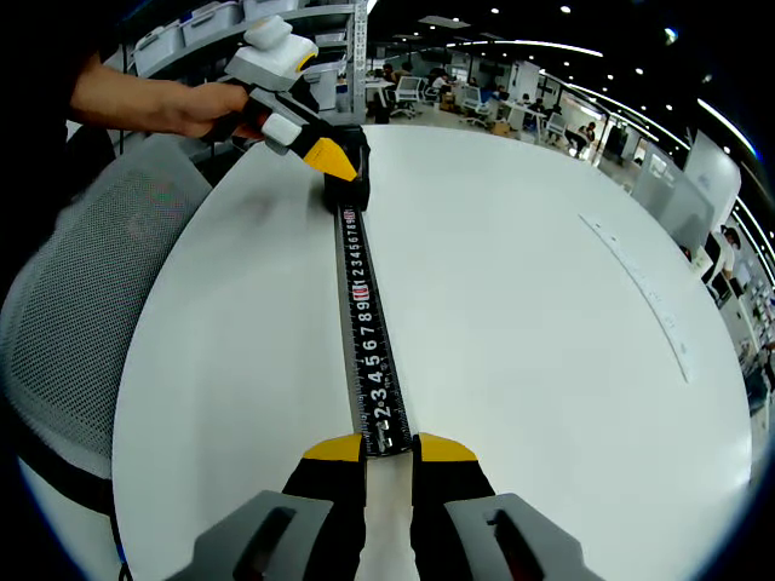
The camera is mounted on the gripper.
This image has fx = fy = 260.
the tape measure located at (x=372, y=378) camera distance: 13.6 centimetres
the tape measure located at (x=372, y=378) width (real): 2.7 centimetres
